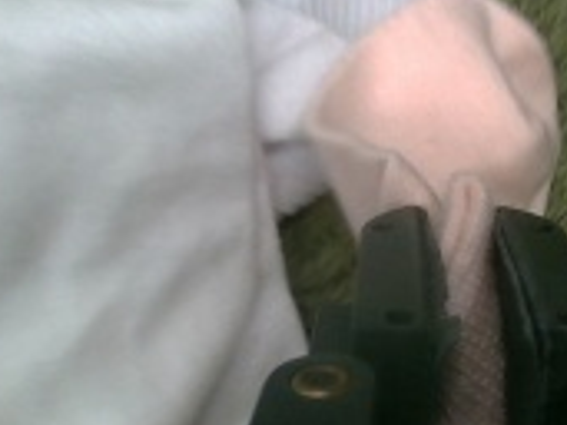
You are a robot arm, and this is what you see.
### When you look at this photo, can you tell me which of the two, pixel x=18, y=44 or pixel x=532, y=137, is positioned farther away from the camera that took it? Tell me briefly.
Between pixel x=532, y=137 and pixel x=18, y=44, the one that lies farther from the camera is pixel x=532, y=137.

### Depth of pixel x=515, y=330 from the viewer? Tell me briefly.
Along the camera's viewing axis, pixel x=515, y=330 is 8.5 cm out.

### how far between pixel x=4, y=121 and pixel x=515, y=330
Tell me briefly.
The Euclidean distance from pixel x=4, y=121 to pixel x=515, y=330 measures 8.0 cm.

### As seen in the photo, which lies farther from the camera: the pink sock seen at x=442, y=114 or pixel x=346, y=1? Tell me briefly.
Comparing pixel x=346, y=1 and the pink sock seen at x=442, y=114, the more distant object is pixel x=346, y=1.

